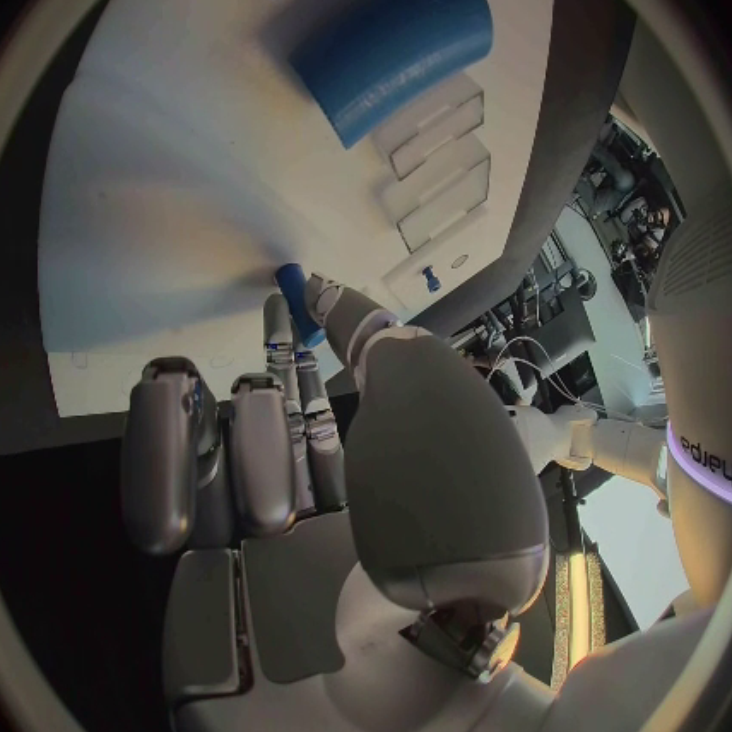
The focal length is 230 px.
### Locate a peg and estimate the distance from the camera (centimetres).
x=295, y=293, 12.9cm

